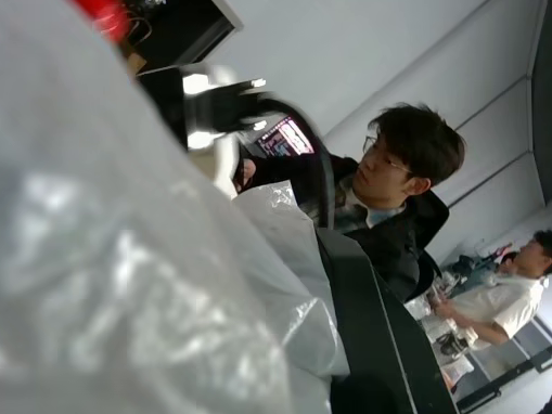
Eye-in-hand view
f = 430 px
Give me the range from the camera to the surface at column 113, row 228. about 7 cm
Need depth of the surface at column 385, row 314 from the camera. about 7 cm
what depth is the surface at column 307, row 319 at about 7 cm
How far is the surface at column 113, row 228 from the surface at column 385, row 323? about 5 cm
